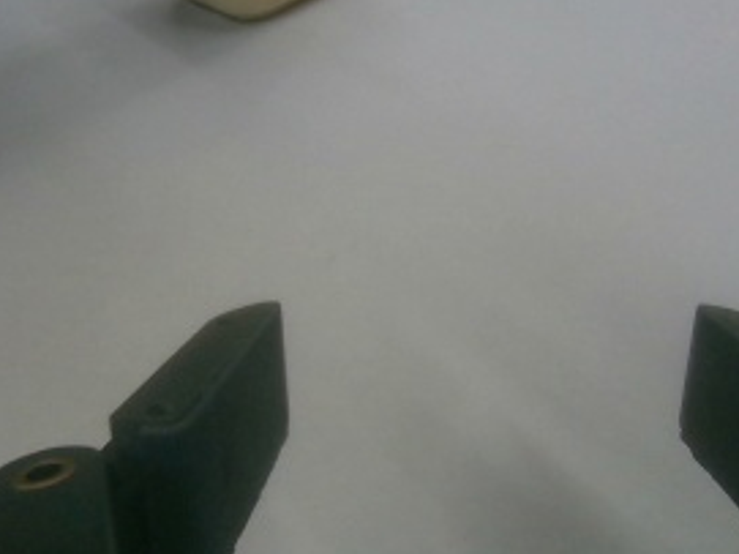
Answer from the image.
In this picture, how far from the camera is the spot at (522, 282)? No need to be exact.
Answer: ~17 cm.
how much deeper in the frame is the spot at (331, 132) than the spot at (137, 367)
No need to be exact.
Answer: ~6 cm.
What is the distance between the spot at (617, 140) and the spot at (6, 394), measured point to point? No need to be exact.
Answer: ~21 cm.
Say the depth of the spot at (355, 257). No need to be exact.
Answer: ~19 cm.
